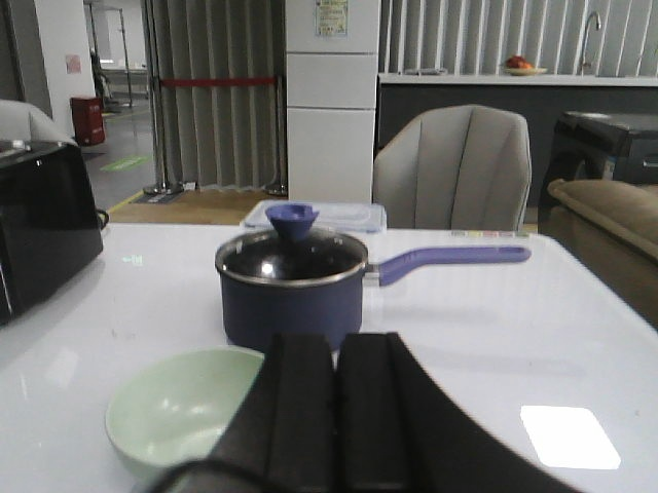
For this image, is the point at (464,469) less than 100 mm away from the camera? True or false?
Answer:
True
Given the point at (126,477) and the point at (388,267), return the one farther from the camera.
Answer:
The point at (388,267)
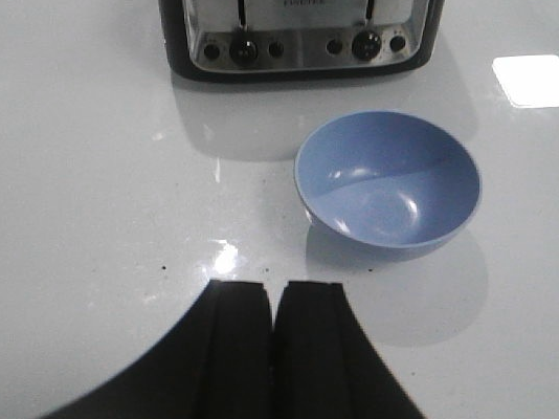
For this image, is the point at (424,269) less than 900 mm away from the camera? True or false?
Answer:
True
Given the point at (402,192) and the point at (47,34), return the one farther from the camera.
Answer:
The point at (47,34)
